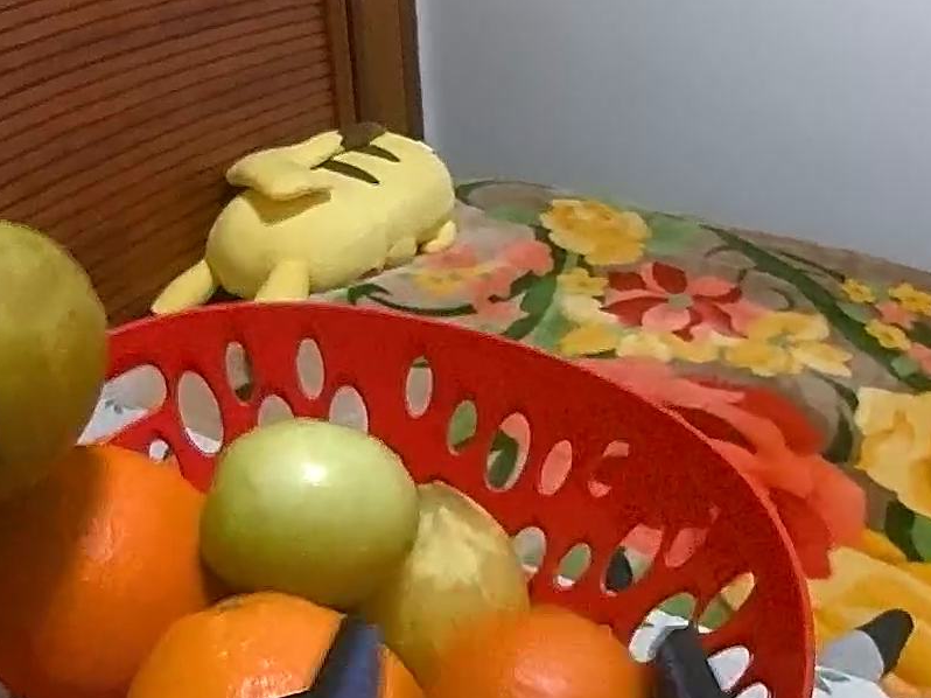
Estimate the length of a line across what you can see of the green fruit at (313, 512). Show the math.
Real size ≈ 5.3 cm
Opposite edges: (209, 493), (416, 531)
Size in pixels = √((416 - 209)² + (531 - 493)²) = 210 px
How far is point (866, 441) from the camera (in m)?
0.778
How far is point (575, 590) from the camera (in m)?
0.226
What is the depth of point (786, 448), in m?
0.770
